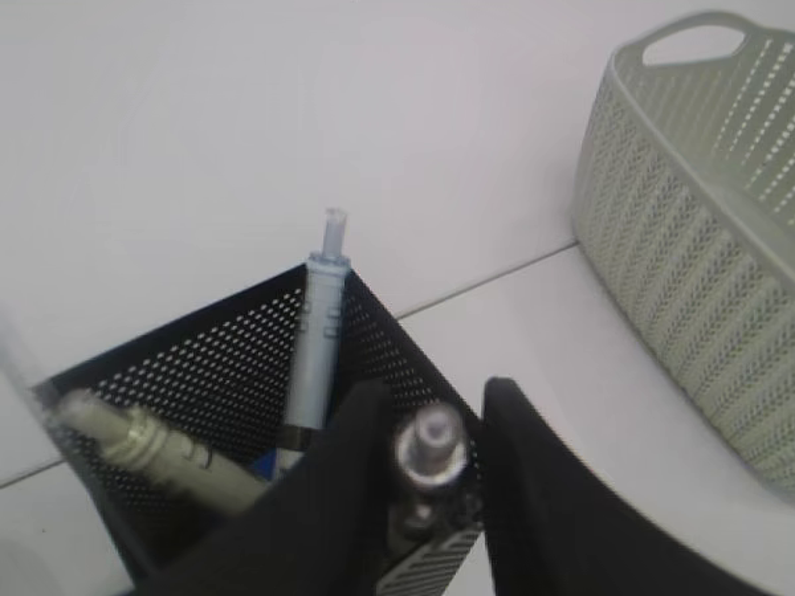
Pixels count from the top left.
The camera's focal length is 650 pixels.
Is the closest approach of the TCP's axis to the blue-grey pen seen at 319,318 within 0.013 m? Yes or no?
no
Is the closest approach of the TCP's axis to the holder seen at 198,371 within 0.026 m? Yes or no?
no
how much further forward from the jaw tips to the ruler seen at 15,352
0.113 m
how far forward must the claw go to be level with the holder seen at 198,371
0.035 m
To grab the ruler seen at 15,352, do I steer left or right?
left
How far away does the blue-grey pen seen at 319,318 sit from the point where this was shot?
0.153 m
